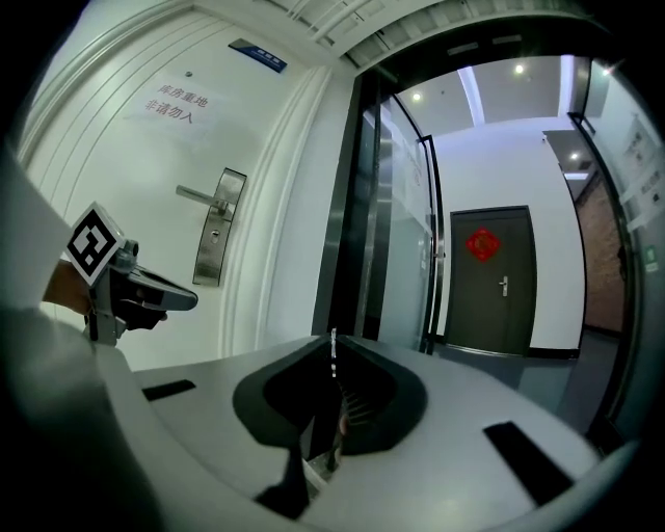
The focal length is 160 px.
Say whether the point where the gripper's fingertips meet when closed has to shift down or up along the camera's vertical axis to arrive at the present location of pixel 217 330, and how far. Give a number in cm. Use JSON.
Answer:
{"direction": "down", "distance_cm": 13.7}

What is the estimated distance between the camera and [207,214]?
0.338 metres

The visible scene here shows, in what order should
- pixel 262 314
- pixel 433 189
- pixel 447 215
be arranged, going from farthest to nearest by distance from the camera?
pixel 447 215
pixel 433 189
pixel 262 314

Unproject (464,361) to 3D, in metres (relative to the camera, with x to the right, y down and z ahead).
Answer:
(1.805, 1.387, 1.576)

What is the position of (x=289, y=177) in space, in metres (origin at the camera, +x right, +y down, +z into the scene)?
(-0.141, -0.262, 0.444)

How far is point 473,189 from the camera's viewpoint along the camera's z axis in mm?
2144

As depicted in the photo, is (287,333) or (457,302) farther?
(457,302)

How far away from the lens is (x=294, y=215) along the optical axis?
490 millimetres

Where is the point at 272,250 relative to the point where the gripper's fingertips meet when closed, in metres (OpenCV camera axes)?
(-0.164, -0.082, 0.309)

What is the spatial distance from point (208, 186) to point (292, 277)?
1.195ft

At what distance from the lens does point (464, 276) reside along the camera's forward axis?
2.087 meters

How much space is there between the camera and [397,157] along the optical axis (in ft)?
2.206

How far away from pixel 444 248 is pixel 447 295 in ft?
5.788

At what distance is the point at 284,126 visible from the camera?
0.439 meters

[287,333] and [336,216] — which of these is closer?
[287,333]

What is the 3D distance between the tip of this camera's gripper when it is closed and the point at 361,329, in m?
0.375

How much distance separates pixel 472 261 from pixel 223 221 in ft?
9.941

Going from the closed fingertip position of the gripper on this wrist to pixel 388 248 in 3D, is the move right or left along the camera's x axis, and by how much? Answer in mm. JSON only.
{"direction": "right", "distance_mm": 193}

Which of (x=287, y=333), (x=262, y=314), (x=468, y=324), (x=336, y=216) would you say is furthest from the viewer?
(x=468, y=324)

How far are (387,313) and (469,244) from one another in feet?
8.552

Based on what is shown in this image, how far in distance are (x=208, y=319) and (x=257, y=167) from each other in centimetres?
46.5

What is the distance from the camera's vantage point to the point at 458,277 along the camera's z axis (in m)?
2.154

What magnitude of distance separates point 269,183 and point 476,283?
290.2 cm

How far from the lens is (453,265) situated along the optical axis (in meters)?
2.245

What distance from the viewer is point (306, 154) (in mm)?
507

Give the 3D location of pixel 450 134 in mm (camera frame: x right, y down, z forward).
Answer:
(2633, -2888, 2481)

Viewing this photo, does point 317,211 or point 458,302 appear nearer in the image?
point 317,211
